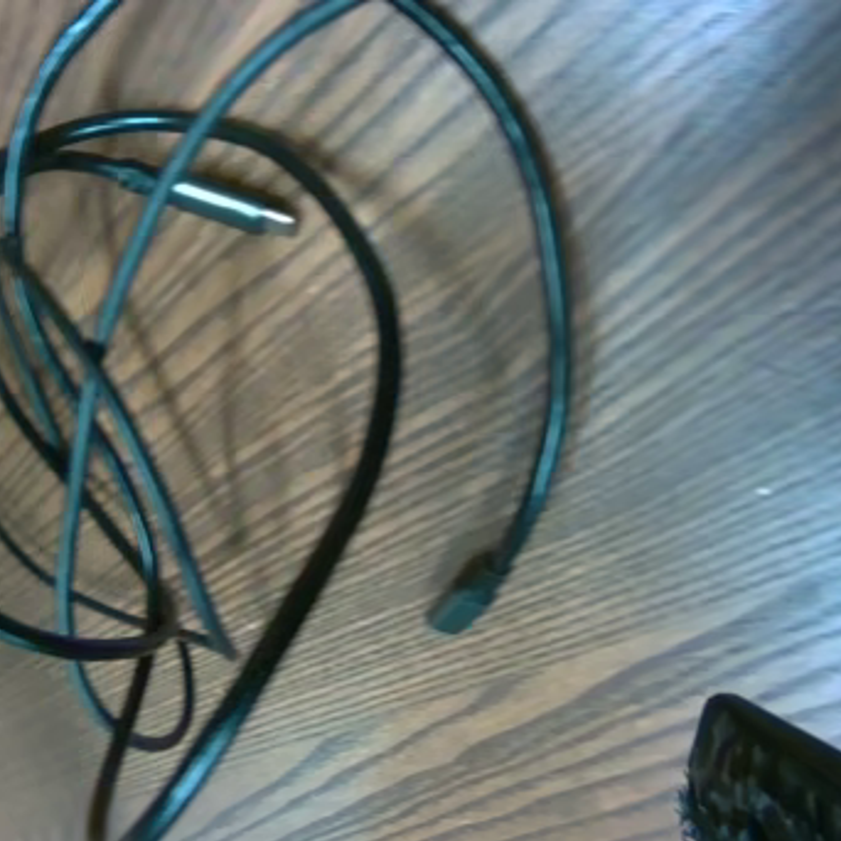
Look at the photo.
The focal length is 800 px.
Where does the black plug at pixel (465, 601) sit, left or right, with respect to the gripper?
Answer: Right, that's it.
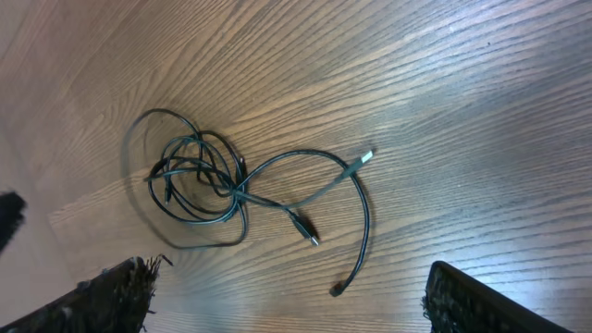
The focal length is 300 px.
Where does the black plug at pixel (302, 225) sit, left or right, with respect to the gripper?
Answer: Right, that's it.
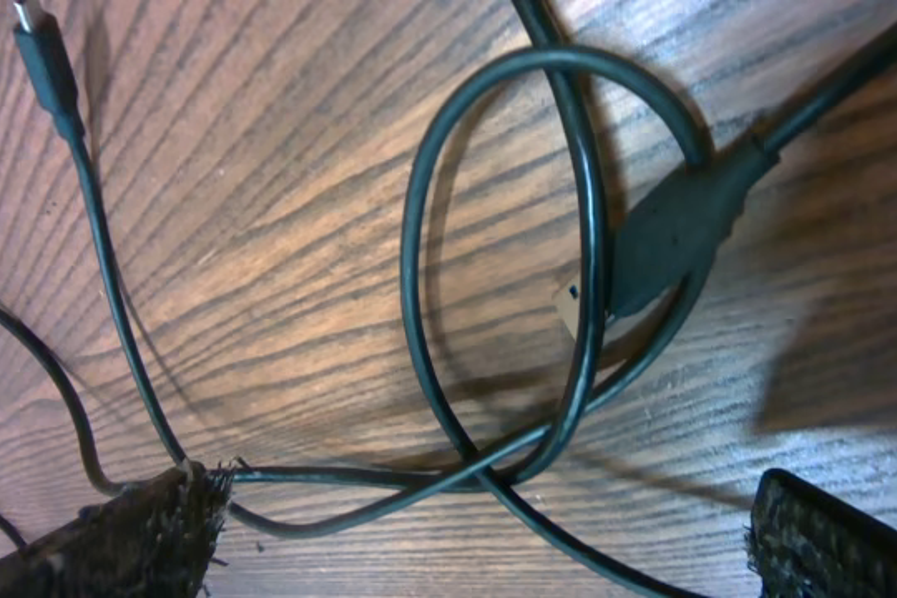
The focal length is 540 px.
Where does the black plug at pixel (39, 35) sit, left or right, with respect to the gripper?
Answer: Left, that's it.
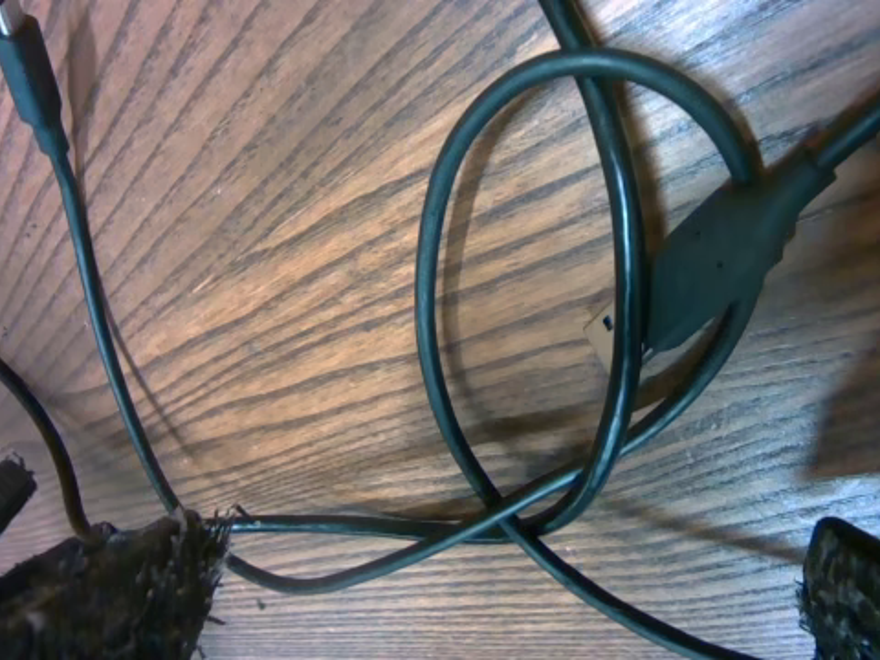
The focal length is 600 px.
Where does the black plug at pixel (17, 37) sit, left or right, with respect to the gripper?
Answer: Left, that's it.
